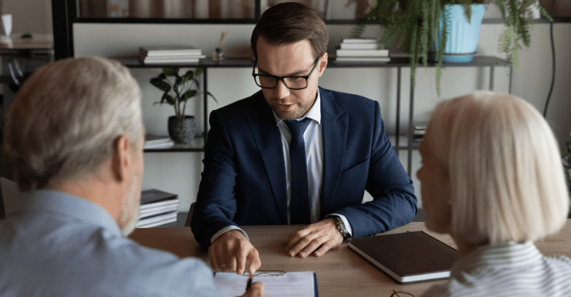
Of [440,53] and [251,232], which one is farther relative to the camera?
[440,53]

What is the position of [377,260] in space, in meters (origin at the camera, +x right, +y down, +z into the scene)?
(0.24, 0.29, 1.36)

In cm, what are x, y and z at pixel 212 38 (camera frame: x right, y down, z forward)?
(-45, -67, 322)

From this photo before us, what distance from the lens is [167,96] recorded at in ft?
9.92

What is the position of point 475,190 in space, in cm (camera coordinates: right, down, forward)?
(30, 7, 82)

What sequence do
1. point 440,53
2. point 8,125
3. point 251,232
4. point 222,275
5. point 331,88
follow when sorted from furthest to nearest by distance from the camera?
1. point 331,88
2. point 440,53
3. point 251,232
4. point 222,275
5. point 8,125

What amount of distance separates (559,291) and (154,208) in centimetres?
230

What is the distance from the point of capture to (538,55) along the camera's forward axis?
10.9 ft

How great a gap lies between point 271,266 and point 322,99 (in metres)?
0.73

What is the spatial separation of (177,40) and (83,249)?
2.62 meters

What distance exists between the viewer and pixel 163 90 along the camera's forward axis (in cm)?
311

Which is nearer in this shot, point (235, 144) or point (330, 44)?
point (235, 144)

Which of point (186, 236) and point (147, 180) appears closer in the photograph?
point (186, 236)

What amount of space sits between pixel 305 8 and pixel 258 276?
917 mm

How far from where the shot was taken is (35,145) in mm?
795

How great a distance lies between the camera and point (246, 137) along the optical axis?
71.2 inches

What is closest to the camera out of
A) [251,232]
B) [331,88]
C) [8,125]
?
[8,125]

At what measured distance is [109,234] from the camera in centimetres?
78

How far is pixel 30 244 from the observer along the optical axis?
29.0 inches

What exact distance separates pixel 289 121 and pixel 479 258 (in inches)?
40.5

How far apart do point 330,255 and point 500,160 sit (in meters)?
0.74

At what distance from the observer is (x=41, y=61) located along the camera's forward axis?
337 cm

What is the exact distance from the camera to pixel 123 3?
318 centimetres
